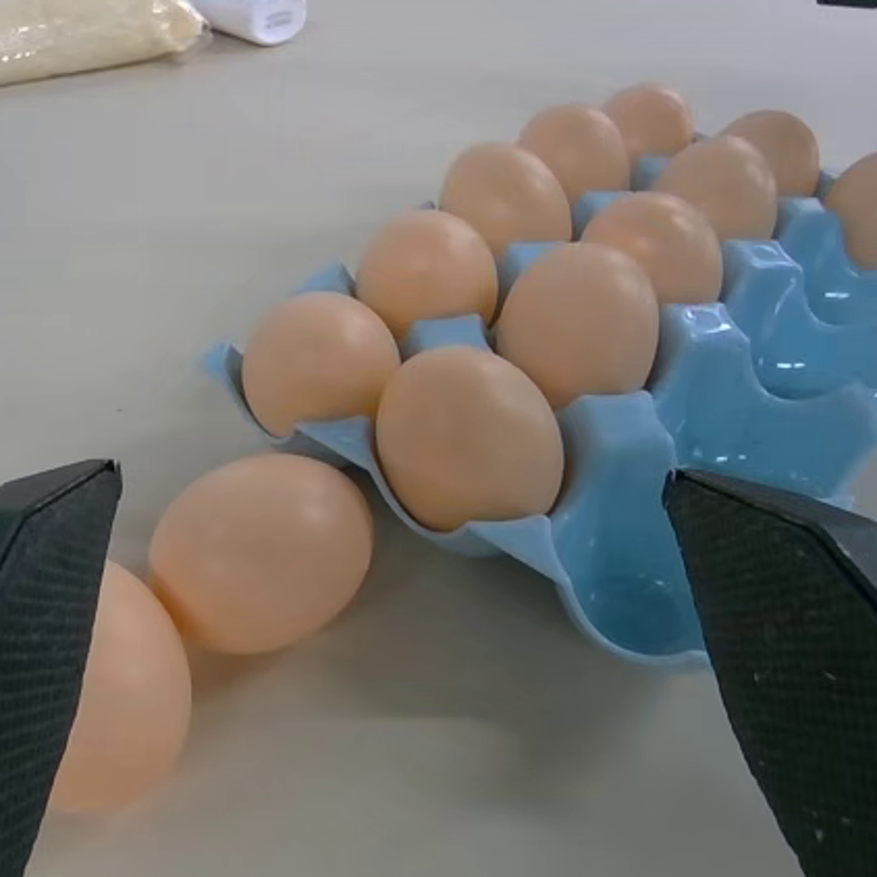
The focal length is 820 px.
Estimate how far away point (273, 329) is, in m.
0.203
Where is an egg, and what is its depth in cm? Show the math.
Position in the image: (468, 441)
Edge pixels: (377, 450), (553, 419)
Apparent size = √((553 − 377)² + (450 − 419)²) = 179 px
Physical size ≈ 3.8 cm
Depth = focal length × physical size / apparent size = 820 × 3.8 / 179 = 17.4 cm
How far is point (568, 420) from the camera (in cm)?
18.7
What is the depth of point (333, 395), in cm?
19.3
